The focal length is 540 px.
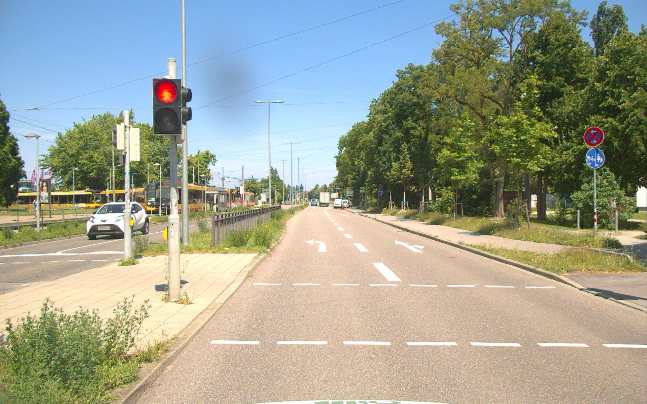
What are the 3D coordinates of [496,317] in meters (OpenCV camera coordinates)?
(2.19, 1.48, 7.11)

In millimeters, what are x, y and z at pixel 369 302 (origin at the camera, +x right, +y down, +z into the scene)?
(601, 1475, 8072)

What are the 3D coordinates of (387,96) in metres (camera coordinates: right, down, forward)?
(6.75, -11.12, 62.20)

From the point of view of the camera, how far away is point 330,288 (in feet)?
30.8

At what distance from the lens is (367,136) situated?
255 ft

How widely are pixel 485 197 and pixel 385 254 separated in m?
30.4

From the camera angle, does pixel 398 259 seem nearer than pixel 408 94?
Yes

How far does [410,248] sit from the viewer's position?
1754cm

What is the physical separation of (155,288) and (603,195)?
24.1m

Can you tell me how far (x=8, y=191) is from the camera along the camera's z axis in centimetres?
6907

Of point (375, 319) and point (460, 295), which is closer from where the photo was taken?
point (375, 319)

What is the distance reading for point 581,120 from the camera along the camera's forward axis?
3449 cm

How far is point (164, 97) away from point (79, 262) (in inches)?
329

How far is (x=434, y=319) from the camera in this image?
7.01 m

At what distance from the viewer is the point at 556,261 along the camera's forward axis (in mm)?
11675

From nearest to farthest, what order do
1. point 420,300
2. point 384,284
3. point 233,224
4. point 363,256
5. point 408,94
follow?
1. point 420,300
2. point 384,284
3. point 363,256
4. point 233,224
5. point 408,94

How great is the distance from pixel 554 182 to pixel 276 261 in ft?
78.8

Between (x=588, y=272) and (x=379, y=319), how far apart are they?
237 inches

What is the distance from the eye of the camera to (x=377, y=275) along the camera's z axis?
11.0 m

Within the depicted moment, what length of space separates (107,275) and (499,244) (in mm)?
12031

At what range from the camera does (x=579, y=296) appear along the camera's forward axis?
8.81 metres

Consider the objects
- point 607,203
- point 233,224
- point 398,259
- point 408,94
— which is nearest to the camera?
point 398,259

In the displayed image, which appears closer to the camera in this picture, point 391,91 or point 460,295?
point 460,295
